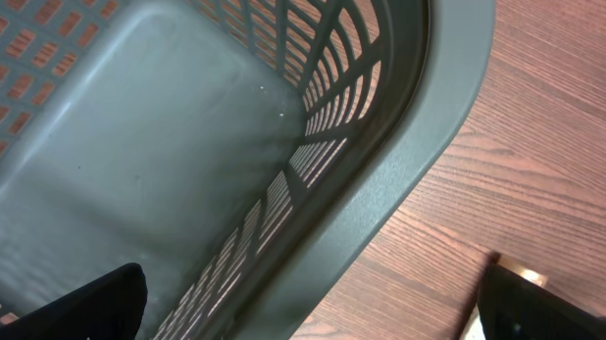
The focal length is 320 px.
The camera sees the point at x=214, y=64 at a depth of 364 millimeters.
The range from the camera to the point at x=229, y=236 is 361 millimeters.
The distance from the camera to the point at x=452, y=36 is 85 millimeters.
Straight-line distance, the point at x=229, y=236 to the point at x=214, y=64: 197 millimeters.
The estimated depth of the point at x=185, y=198 from the camera is 368 millimeters.
The Euclidean distance from the point at x=452, y=36 to the point at x=7, y=109 measures 402 millimeters.
Comparing the point at x=506, y=132 with the point at x=7, y=109, the object at greater depth is the point at x=506, y=132.
